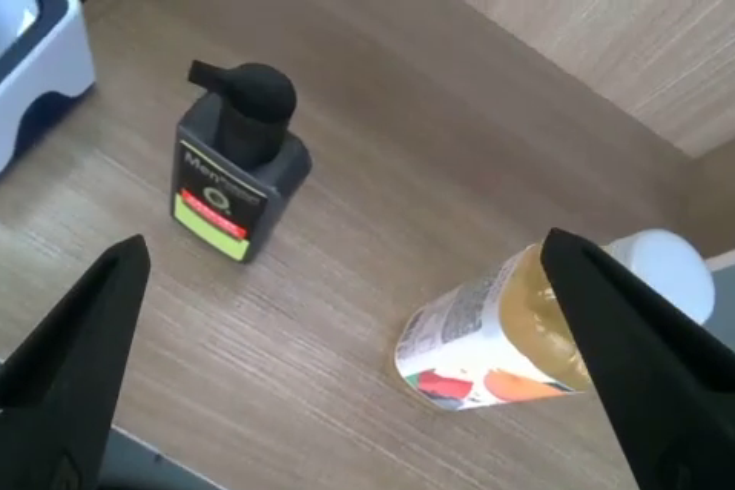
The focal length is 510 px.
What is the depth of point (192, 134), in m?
0.231
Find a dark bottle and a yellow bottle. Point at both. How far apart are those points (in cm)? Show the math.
Dark bottle: pixel (241, 166), depth ≈ 23.3 cm
Yellow bottle: pixel (487, 350), depth ≈ 22.1 cm
Offset in the image plane ≈ 13.8 cm
Depth offset = 23.3 - 22.1 = 1.2 cm
Distance = sqrt(offset in the image plane^2 + depth offset^2) = sqrt(13.8^2 + 1.2^2) = 13.9 cm
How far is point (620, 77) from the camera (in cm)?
45.6
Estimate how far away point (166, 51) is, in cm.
35.9
